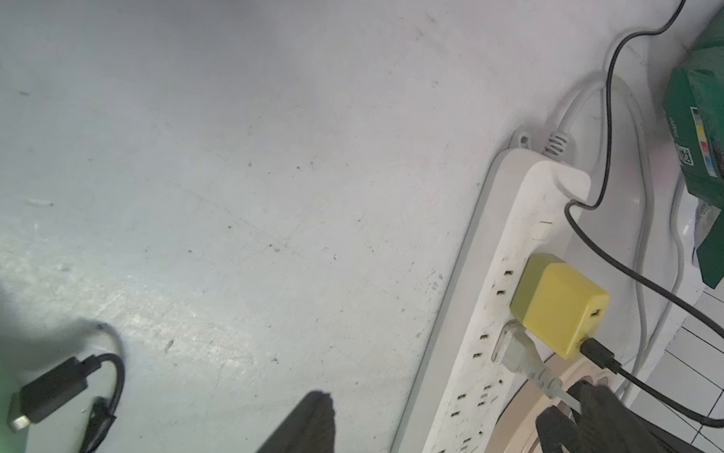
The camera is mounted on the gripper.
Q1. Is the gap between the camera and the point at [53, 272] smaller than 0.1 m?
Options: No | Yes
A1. No

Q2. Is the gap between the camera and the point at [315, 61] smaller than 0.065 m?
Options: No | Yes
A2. No

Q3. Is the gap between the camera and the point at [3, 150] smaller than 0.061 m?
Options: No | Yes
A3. No

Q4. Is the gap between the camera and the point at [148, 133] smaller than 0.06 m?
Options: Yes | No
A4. No

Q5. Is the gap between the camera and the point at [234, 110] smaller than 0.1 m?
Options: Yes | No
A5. No

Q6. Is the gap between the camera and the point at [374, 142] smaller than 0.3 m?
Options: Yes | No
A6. Yes

